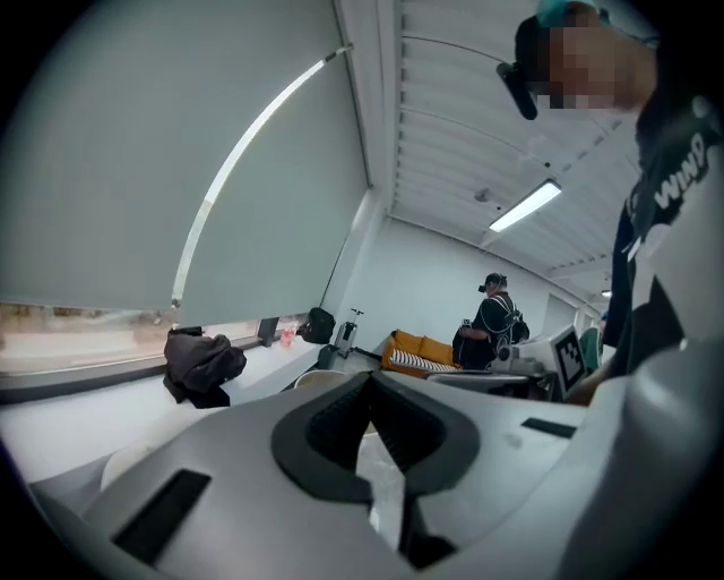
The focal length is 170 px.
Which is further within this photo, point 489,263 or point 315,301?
point 489,263

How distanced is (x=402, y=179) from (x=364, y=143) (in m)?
1.026

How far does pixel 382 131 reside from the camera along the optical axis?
1.355 metres

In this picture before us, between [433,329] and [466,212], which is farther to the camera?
[433,329]

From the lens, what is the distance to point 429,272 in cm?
311.7

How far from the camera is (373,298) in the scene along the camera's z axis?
123.67 inches

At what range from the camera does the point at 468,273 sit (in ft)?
10.008

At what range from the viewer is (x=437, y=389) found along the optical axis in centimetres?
7.7

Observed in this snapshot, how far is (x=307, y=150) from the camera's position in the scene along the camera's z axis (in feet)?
2.832

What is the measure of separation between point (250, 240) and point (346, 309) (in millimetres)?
2004

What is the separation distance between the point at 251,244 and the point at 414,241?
294.0 cm

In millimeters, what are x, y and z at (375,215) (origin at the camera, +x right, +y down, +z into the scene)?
(131, -1072, 2372)

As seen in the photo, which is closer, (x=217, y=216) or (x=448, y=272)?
(x=217, y=216)

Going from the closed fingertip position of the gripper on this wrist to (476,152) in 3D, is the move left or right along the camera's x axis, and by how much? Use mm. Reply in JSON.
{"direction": "right", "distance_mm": 1191}

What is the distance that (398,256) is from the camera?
318.3 cm

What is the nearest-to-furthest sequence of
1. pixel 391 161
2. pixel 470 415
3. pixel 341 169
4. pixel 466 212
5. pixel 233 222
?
1. pixel 470 415
2. pixel 233 222
3. pixel 341 169
4. pixel 391 161
5. pixel 466 212

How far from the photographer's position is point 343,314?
8.372ft

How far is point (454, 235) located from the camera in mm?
3030

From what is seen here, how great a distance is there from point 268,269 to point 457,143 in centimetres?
218.2

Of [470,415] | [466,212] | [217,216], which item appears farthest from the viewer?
[466,212]

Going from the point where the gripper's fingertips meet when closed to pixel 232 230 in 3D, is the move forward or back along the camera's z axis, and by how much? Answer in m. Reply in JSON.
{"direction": "forward", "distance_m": 0.529}

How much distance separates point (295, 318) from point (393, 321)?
6.002ft

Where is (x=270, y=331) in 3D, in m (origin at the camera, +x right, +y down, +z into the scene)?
(-0.774, 0.343, 1.266)

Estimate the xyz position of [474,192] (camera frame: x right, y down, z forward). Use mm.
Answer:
(1509, -1355, 1954)

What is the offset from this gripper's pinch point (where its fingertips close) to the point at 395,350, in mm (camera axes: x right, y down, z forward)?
(469, 945, 2554)

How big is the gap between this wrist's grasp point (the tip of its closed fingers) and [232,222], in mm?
871

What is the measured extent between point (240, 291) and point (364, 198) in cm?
209.8
